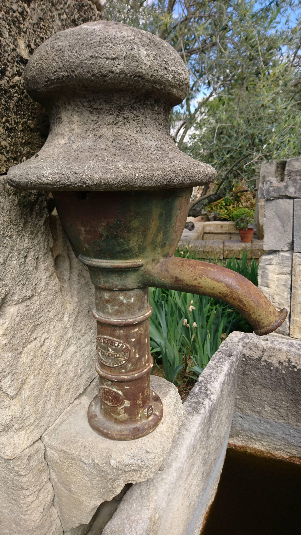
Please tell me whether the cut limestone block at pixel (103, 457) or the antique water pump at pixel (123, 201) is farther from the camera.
cut limestone block

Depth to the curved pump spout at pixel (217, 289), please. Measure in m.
0.83

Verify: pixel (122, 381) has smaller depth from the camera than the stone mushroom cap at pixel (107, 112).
No.

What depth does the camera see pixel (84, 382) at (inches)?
45

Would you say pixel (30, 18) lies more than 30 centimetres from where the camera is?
Yes.

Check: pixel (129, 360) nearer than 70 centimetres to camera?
No.

